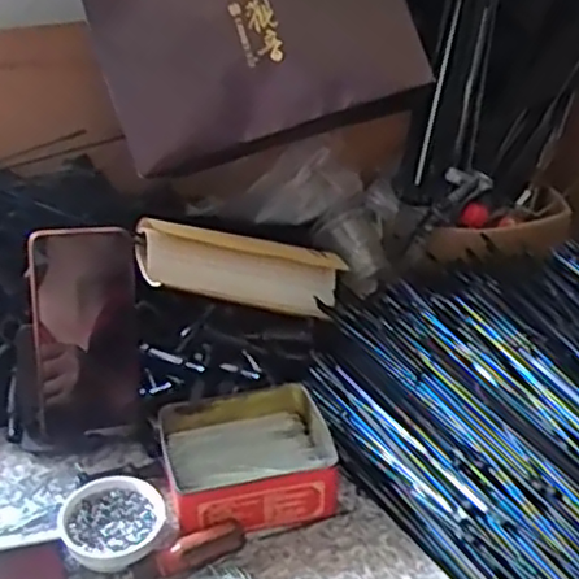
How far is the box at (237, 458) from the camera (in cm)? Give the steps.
Opposite edges: (167, 479), (336, 449)
Physical size ≈ 13.0 cm
Size in the image = √((336 - 167)² + (479 - 449)²) = 172 px
Focal length ≈ 810 px
Distance = focal length × physical size / size in the image = 810 × 13.0 / 172 = 61.2 cm
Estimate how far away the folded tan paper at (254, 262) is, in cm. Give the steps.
Opposite edges: (134, 249), (335, 289)
Physical size ≈ 19.3 cm
Size in the image = √((335 - 134)² + (289 - 249)²) = 205 px
Distance = focal length × physical size / size in the image = 810 × 19.3 / 205 = 76.3 cm
